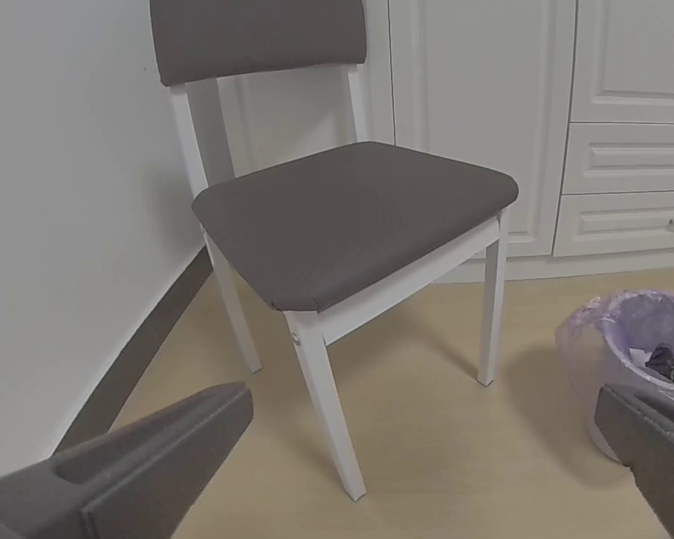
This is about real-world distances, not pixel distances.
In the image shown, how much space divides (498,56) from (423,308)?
62.4cm

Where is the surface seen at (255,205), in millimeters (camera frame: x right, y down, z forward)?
(-114, -86, 531)

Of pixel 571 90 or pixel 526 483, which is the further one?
pixel 571 90

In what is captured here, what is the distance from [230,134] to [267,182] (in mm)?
348

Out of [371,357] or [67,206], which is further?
[371,357]

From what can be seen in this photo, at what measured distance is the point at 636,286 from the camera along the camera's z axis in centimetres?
85.6

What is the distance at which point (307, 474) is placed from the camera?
651mm

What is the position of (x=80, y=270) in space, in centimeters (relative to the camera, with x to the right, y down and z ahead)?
(-51.8, 1.8, 73.2)

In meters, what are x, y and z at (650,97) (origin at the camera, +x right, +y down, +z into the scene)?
(0.705, -0.375, 0.628)

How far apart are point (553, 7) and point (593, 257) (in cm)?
66.1

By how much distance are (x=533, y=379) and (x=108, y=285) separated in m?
0.914

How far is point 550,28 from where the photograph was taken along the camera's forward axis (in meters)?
0.603

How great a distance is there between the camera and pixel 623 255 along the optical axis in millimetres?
879

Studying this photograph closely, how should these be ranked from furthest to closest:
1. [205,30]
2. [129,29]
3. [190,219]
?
[190,219]
[129,29]
[205,30]

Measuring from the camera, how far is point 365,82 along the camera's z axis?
750mm

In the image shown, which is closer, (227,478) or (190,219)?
(227,478)

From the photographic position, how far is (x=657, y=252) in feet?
2.801

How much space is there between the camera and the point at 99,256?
2.569ft

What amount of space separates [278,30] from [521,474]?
2.776 feet

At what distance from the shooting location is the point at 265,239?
44.2 centimetres

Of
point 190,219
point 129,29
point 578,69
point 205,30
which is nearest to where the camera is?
point 205,30

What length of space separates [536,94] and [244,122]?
2.173ft

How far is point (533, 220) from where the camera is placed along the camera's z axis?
2.824 ft
